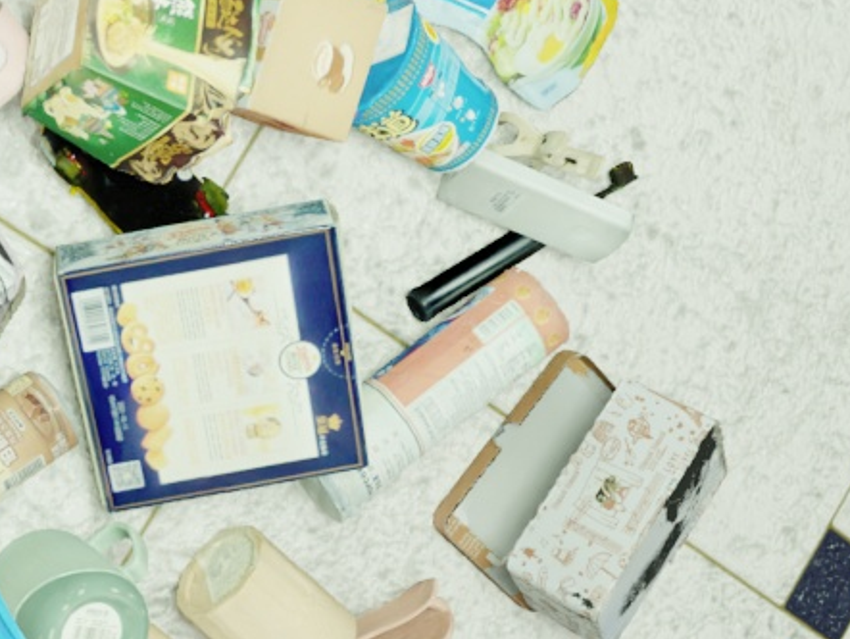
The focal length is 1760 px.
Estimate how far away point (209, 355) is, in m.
1.125
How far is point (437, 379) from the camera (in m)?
1.216
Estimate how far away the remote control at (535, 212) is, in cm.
126.1
